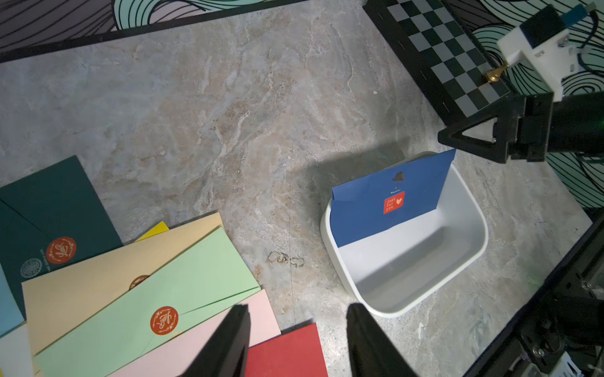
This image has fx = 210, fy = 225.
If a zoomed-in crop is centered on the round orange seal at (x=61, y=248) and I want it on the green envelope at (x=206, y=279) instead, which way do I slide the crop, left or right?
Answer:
Right.
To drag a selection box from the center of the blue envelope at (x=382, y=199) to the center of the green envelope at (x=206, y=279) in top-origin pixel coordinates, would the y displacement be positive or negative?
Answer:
Positive.
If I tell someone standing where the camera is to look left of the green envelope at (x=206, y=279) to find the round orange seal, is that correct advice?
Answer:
Yes.
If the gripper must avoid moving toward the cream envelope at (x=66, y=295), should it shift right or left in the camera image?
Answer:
Right.
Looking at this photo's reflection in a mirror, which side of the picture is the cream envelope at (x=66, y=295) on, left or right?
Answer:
Right.
